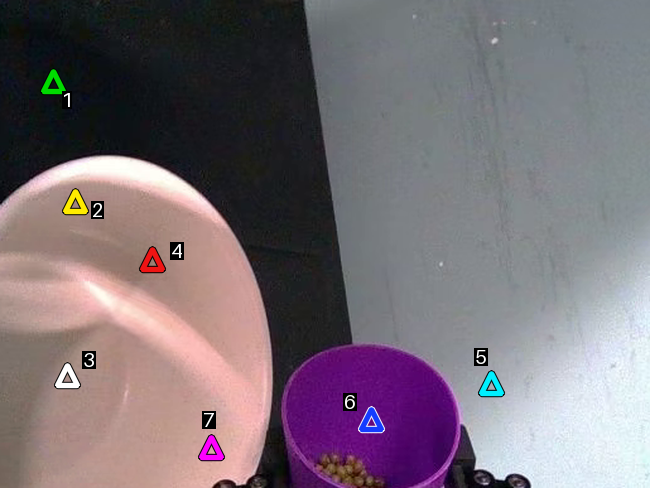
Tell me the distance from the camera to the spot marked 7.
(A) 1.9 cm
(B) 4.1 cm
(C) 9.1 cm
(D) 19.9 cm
D
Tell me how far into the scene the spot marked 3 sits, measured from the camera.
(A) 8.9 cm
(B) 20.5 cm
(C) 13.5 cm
B
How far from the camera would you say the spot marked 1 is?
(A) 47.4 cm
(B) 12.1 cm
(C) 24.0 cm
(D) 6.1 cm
C
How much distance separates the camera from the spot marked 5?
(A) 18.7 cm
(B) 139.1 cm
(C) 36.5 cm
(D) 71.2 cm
D
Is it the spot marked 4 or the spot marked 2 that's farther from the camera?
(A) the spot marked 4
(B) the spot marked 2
A
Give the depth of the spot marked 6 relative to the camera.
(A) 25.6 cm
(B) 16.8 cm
B
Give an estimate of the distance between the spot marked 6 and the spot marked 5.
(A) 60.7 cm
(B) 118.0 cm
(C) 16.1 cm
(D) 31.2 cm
A
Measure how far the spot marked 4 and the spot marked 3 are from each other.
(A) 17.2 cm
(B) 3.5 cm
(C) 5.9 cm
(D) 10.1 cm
C
